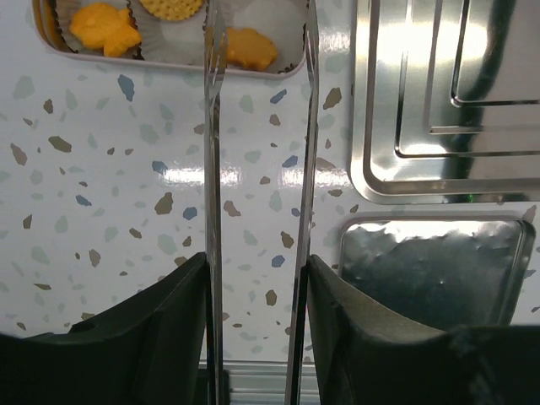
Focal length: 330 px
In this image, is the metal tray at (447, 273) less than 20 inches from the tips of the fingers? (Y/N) Y
